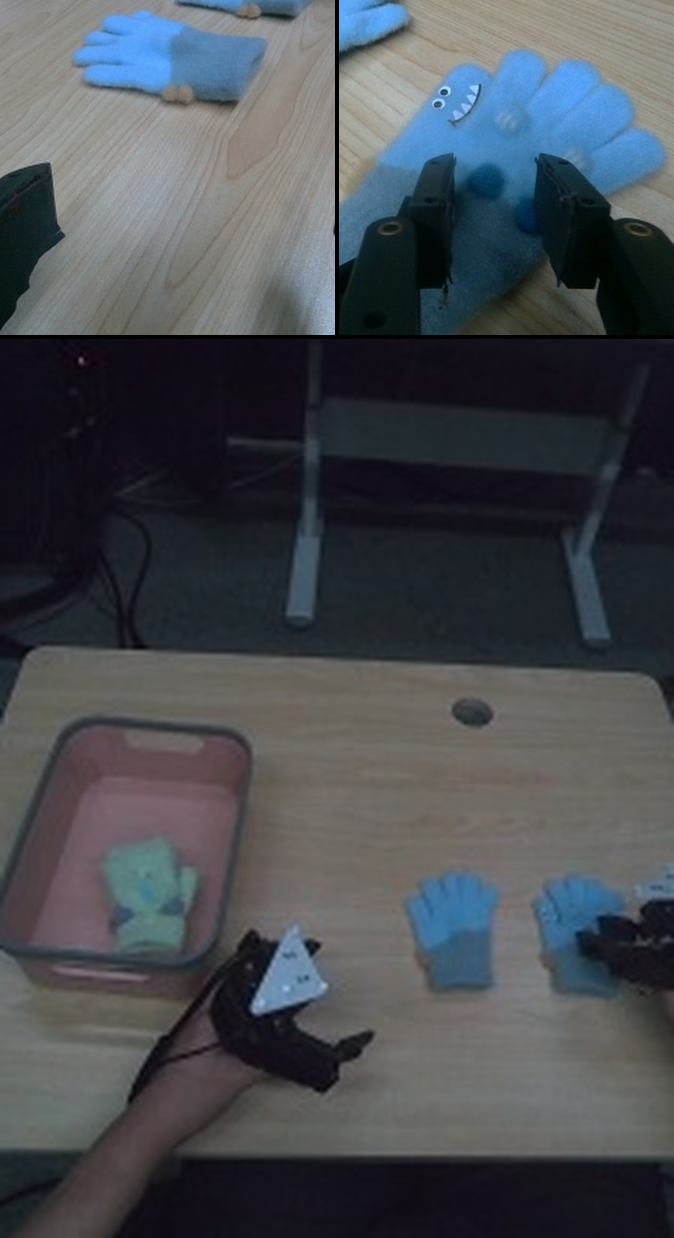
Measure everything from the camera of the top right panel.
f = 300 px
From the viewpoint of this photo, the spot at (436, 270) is 7.4 cm away.
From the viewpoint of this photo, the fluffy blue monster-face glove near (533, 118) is 13.3 cm away.
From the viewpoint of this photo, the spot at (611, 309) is 7.0 cm away.
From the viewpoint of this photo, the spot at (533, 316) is 10.0 cm away.
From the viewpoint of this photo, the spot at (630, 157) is 12.2 cm away.
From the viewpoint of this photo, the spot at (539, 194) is 9.8 cm away.
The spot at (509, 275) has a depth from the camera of 10.5 cm.
